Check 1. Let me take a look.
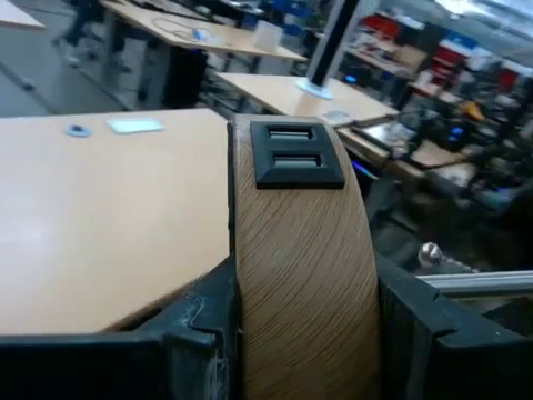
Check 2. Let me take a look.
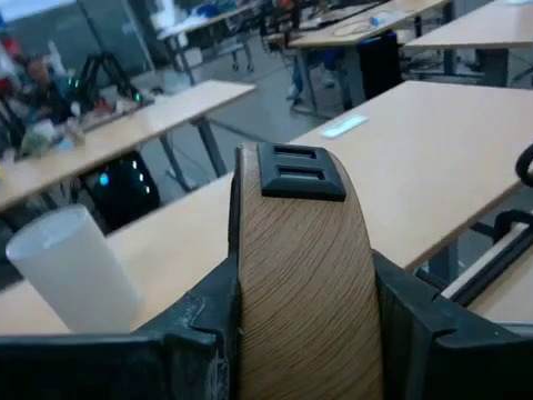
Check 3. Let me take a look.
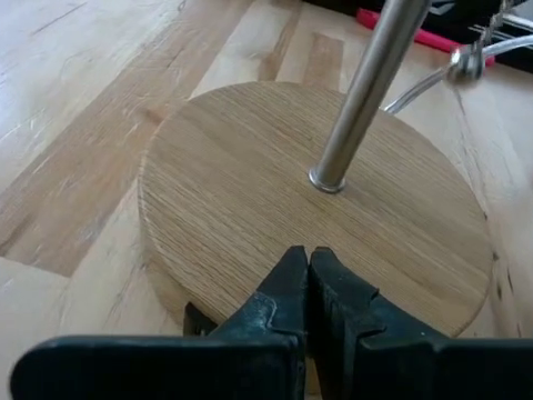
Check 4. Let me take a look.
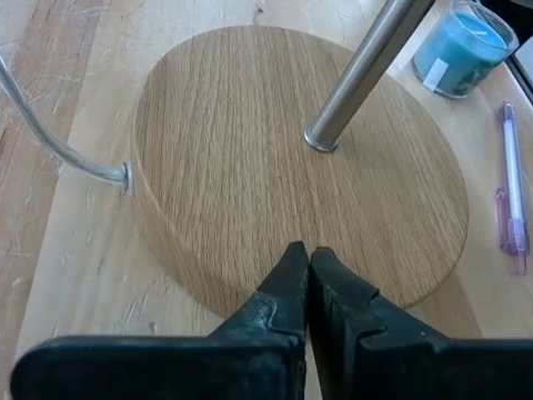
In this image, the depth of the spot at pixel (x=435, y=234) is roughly 0.5 feet.
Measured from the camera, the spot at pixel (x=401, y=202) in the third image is 0.5 feet away.
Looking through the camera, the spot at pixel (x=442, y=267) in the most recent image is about 0.5 feet away.
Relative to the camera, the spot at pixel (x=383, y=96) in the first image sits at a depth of 15.1 feet.
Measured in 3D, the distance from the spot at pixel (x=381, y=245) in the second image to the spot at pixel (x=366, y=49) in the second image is 6.3 feet.
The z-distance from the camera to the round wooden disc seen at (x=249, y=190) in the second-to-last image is 0.5 feet.
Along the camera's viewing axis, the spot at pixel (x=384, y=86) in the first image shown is 15.1 feet out.
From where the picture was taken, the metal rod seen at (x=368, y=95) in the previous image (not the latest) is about 0.4 feet away.
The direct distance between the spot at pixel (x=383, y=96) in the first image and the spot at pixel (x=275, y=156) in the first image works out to 16.2 feet.
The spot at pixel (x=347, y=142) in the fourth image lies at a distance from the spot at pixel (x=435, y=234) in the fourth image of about 0.2 feet.
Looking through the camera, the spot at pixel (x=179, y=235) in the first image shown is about 2.8 feet away.
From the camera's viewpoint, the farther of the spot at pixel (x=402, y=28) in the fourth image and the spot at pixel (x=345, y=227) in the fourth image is the spot at pixel (x=345, y=227) in the fourth image.
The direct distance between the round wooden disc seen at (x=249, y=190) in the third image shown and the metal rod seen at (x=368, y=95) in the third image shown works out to 0.2 feet.
